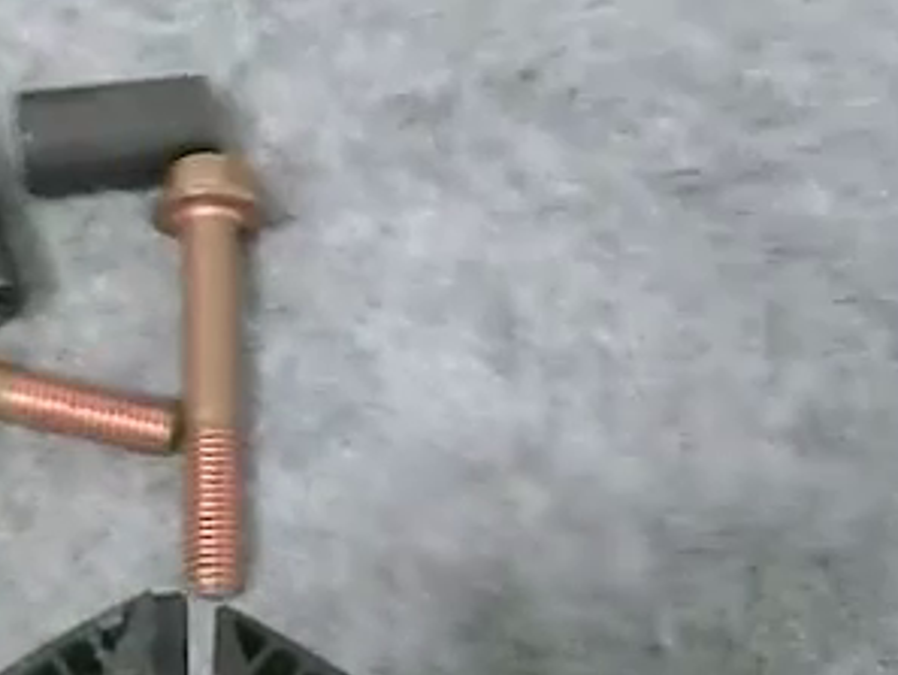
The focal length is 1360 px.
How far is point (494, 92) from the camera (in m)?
0.264
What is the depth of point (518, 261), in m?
0.252
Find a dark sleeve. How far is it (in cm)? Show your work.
Position in the image: (113, 137)
Edge pixels: (121, 84), (130, 189)
Apparent size = √((130 - 121)² + (189 - 84)²) = 105 px
True size ≈ 1.8 cm
Distance from the camera = focal length × true size / apparent size = 1360 × 1.8 / 105 = 23.3 cm
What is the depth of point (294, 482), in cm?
23.2
